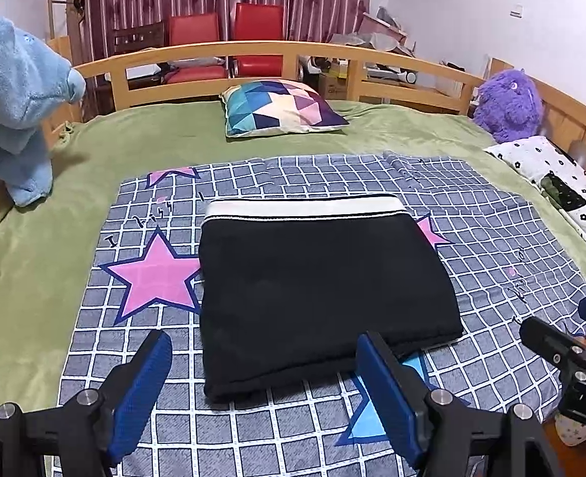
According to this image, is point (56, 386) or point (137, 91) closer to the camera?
point (56, 386)

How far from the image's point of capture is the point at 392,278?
0.393 m

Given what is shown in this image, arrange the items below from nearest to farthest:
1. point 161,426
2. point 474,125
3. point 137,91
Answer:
point 161,426 < point 137,91 < point 474,125

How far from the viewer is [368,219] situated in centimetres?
46.0

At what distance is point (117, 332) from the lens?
336mm

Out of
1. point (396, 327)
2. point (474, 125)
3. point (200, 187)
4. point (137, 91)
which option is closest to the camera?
point (396, 327)

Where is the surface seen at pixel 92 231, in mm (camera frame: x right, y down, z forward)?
(-374, -18, 492)

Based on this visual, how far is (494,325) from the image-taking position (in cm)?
39.5

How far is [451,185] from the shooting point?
2.383 feet

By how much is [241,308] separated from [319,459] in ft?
0.619

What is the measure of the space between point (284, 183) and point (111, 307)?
0.424 m

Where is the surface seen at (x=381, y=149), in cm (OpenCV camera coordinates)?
(26.6, -26.2, 86.2)

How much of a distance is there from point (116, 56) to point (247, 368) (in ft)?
3.748

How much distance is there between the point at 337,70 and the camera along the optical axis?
5.743ft

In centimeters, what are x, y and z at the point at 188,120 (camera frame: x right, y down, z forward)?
(-33.6, -39.3, 91.8)

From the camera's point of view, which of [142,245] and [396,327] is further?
[142,245]

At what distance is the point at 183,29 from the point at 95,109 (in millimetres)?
845

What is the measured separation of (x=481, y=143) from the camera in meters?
1.112

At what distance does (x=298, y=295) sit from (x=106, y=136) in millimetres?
875

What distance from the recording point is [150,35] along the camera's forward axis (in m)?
1.738

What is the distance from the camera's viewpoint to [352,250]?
0.421m

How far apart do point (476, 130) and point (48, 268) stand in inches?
64.35

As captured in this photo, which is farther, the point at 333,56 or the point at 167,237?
the point at 333,56
